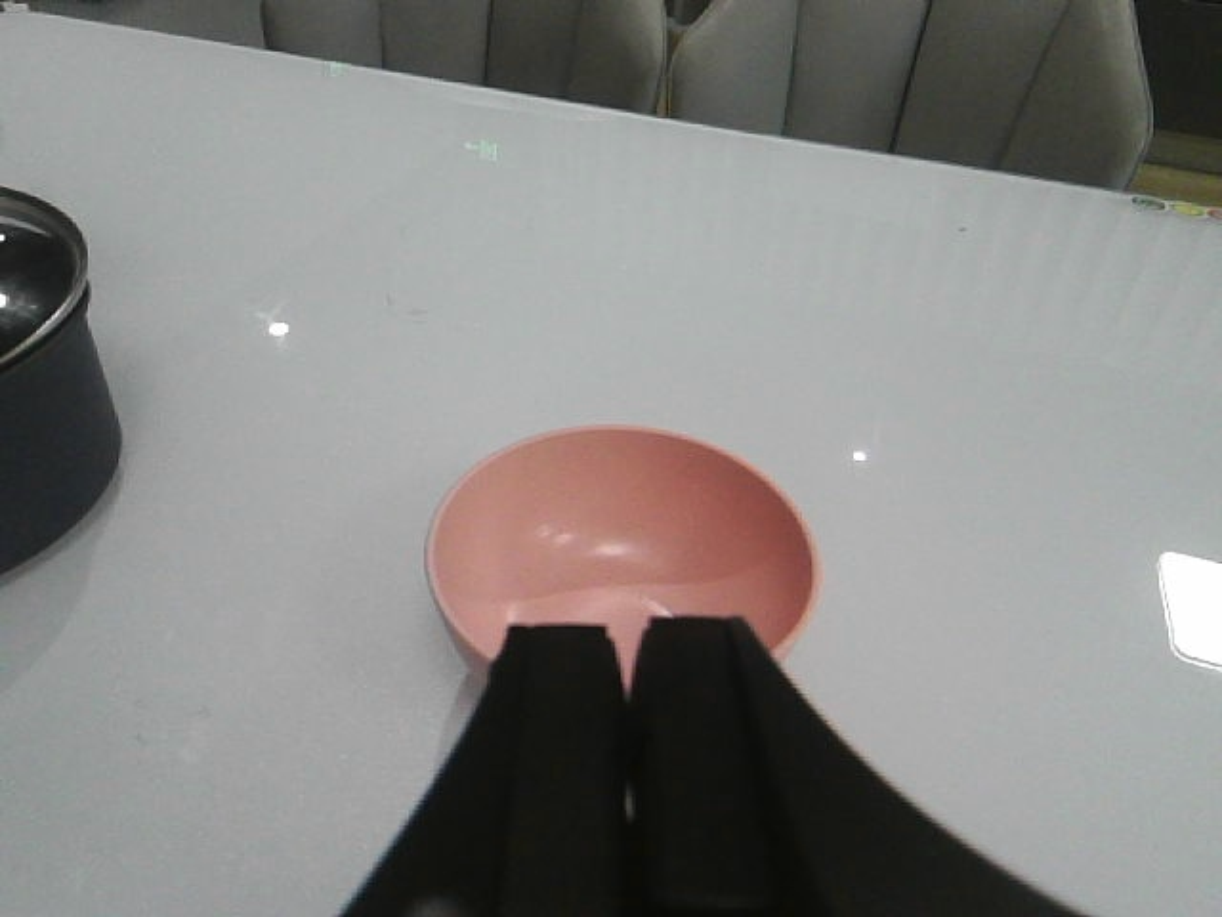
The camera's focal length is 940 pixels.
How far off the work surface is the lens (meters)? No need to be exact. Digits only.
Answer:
0.29
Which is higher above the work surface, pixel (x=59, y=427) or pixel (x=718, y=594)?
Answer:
pixel (x=59, y=427)
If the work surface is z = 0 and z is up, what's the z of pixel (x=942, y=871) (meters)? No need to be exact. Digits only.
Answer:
0.23
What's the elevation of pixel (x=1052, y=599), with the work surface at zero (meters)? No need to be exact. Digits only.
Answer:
0.00
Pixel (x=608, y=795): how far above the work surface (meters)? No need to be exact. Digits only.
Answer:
0.22
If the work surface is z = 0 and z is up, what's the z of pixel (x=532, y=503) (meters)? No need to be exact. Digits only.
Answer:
0.04
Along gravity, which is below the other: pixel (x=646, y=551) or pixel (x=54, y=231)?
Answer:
pixel (x=646, y=551)
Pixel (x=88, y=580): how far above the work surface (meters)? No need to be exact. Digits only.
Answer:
0.00
